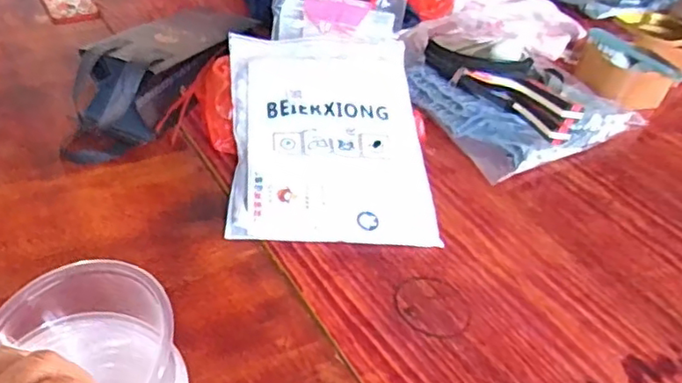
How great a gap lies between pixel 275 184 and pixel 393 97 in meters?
0.200

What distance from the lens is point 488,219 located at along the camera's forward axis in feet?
2.400

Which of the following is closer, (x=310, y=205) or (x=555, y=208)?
(x=310, y=205)

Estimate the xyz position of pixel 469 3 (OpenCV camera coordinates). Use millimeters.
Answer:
(213, -321, 1121)

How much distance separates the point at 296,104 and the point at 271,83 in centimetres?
4.5

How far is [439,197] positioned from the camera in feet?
2.442

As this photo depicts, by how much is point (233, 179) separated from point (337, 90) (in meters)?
0.176

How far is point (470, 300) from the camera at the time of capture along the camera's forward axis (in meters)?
0.627

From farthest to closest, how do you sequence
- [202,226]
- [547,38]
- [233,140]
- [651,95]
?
[547,38] → [651,95] → [233,140] → [202,226]

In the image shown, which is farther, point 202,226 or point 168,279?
point 202,226

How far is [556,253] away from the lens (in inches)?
27.86

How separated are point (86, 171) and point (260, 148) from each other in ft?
0.669

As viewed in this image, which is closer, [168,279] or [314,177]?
[168,279]

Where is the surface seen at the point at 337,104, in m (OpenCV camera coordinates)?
(-0.008, -0.104, 0.751)

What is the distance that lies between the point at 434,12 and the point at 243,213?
0.601m

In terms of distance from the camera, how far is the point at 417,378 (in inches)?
21.60

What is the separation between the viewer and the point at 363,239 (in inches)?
25.98

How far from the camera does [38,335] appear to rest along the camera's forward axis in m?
0.358

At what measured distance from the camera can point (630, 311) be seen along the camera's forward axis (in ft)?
2.162

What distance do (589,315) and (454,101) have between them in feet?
1.055

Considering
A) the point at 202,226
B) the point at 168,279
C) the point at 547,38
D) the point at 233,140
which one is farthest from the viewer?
the point at 547,38

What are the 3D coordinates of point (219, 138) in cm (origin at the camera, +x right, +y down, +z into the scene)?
(-14.9, -6.4, 73.9)

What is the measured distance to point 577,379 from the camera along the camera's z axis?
1.922 ft
